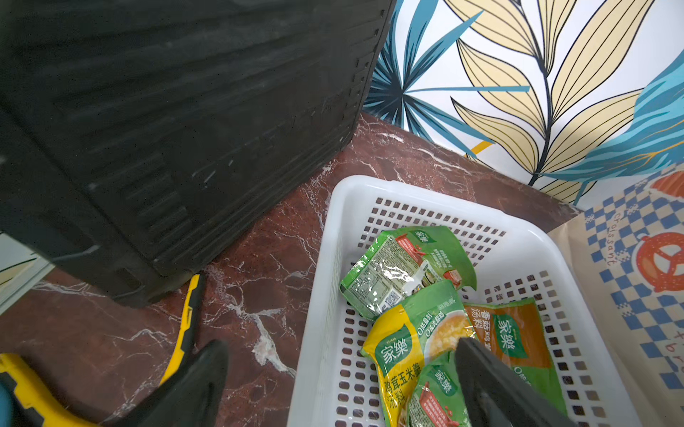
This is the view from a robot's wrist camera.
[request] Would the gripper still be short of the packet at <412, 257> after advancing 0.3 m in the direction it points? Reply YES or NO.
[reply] NO
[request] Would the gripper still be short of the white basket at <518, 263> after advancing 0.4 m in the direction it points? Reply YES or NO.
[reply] NO
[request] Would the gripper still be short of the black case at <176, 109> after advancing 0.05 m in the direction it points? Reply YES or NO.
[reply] YES
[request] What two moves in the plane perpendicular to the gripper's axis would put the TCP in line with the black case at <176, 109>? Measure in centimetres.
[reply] 9.3 cm left and 7.6 cm up
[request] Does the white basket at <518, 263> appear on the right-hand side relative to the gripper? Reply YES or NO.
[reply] YES
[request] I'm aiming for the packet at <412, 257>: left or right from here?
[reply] right
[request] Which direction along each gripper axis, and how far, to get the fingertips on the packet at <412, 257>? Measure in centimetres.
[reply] 8.7 cm right, 9.1 cm down and 17.8 cm forward
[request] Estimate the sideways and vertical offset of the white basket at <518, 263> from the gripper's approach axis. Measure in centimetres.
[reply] 21.5 cm right and 9.4 cm down
